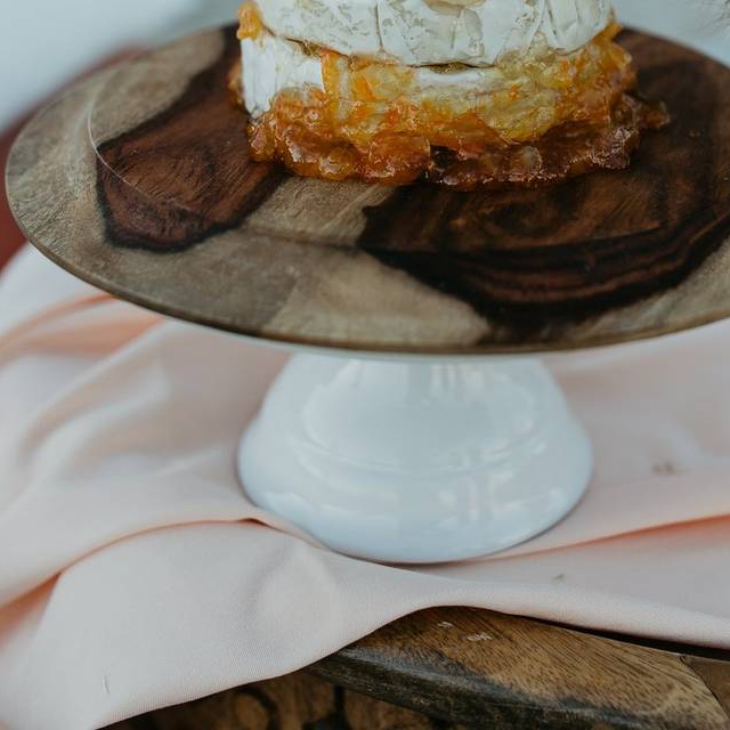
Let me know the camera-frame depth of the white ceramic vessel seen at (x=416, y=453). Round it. about 63 centimetres
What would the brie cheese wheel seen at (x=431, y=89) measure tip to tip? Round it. about 12 centimetres
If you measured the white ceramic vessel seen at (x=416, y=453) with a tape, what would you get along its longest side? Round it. about 13 centimetres
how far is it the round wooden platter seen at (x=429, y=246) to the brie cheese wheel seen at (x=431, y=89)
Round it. about 6 centimetres
